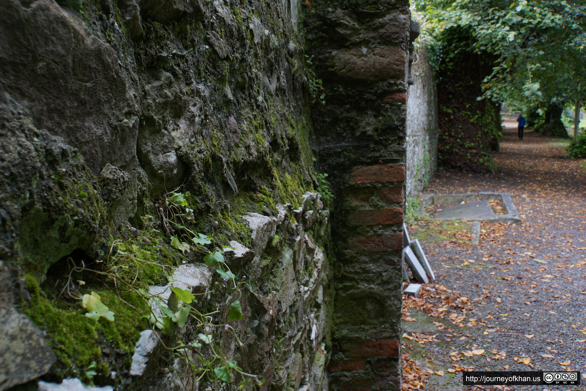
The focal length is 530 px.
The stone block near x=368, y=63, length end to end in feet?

1.1

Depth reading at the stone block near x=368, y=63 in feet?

7.1

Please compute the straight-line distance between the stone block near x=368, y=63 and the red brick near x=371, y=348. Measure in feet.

4.0

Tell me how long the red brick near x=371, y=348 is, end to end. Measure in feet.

0.8

